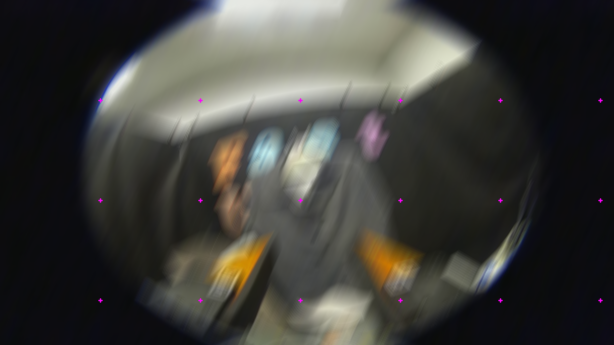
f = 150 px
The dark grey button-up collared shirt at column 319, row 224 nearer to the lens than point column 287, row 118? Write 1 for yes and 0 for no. 1
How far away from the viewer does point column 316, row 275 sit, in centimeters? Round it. Close to 39 cm.
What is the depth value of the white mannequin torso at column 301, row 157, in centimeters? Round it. I'd say 50 cm.
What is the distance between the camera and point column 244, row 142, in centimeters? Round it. It's 115 cm away.
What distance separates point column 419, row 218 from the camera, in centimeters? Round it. 116 cm from the camera.
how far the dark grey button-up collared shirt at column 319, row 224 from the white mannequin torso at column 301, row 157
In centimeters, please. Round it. It comes to 25 cm.
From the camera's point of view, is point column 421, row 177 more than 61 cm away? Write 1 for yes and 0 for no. 1
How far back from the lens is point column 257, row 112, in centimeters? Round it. That's 121 cm.
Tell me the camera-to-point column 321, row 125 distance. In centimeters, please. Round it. It's 125 cm away.
